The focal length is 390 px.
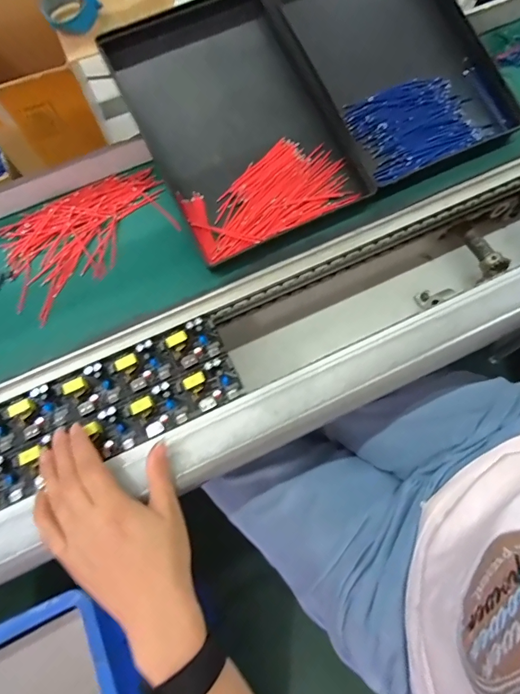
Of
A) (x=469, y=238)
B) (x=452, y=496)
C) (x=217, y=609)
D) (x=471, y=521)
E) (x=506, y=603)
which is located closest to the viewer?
(x=506, y=603)

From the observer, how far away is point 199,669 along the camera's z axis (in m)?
0.289

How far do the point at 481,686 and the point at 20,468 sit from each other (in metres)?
0.371

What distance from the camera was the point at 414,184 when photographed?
0.428m

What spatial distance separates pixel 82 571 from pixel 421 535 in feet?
1.023

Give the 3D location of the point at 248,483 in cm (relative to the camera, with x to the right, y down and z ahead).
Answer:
(-1.4, 17.0, 50.1)

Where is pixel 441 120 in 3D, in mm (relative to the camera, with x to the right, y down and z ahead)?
(204, -256, 435)

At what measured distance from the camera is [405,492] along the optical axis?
46.7cm

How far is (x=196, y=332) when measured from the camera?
38.5 cm

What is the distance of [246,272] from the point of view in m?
0.400

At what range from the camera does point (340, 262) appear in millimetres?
427

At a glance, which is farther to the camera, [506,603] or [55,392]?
[55,392]

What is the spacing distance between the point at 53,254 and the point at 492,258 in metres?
0.511

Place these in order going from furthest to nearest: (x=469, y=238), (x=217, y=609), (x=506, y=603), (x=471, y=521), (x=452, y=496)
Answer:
(x=217, y=609)
(x=469, y=238)
(x=452, y=496)
(x=471, y=521)
(x=506, y=603)

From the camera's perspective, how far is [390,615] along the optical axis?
40.7 centimetres

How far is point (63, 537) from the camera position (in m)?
0.311

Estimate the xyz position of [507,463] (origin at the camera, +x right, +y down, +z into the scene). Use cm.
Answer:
(22.4, 10.5, 36.3)

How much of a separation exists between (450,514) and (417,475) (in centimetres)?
8.8

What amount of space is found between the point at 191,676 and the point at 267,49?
582 mm

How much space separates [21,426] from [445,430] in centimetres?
45.1

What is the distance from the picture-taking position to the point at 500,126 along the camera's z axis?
1.452 ft

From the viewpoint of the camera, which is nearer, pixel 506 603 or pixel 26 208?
pixel 506 603

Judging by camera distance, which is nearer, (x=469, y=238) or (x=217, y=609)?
(x=469, y=238)
